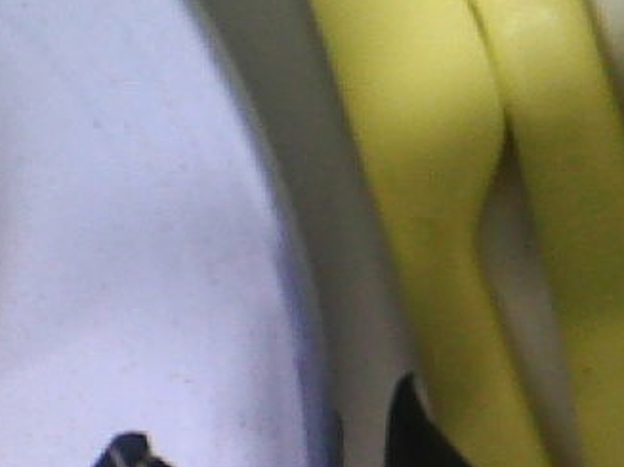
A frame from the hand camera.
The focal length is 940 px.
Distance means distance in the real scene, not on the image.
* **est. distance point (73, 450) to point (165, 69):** 7 cm
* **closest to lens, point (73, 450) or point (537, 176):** point (537, 176)
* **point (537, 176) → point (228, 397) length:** 6 cm
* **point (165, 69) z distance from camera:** 15 cm
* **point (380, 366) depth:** 14 cm
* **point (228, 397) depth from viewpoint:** 15 cm
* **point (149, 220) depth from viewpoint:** 15 cm
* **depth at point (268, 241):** 14 cm
